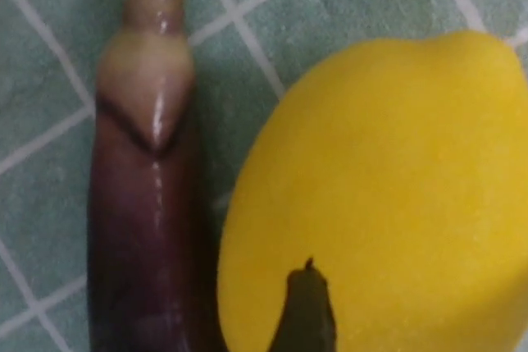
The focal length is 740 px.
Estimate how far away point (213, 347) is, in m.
0.178
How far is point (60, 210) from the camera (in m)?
0.212
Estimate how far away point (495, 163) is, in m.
0.128
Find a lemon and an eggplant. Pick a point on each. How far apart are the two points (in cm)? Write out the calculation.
Lemon: at (401, 185), depth ≈ 12.7 cm
Eggplant: at (157, 343), depth ≈ 17.4 cm
Gap across the image ≈ 6.1 cm
Depth gap = 17.4 - 12.7 = 4.7 cm
Straight-line distance = sqrt(gap across the image^2 + depth gap^2) = sqrt(6.1^2 + 4.7^2) = 7.7 cm
